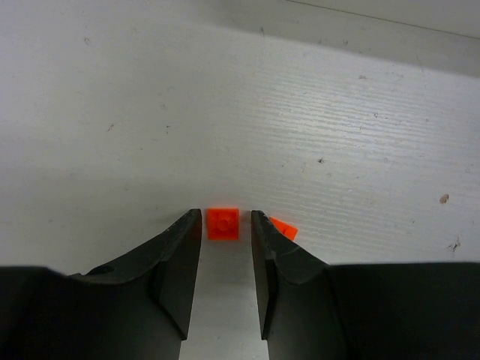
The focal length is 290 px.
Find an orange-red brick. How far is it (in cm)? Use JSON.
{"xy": [224, 223], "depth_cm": 15.3}
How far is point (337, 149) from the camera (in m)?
0.15
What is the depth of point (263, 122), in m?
0.15
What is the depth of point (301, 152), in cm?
15.3
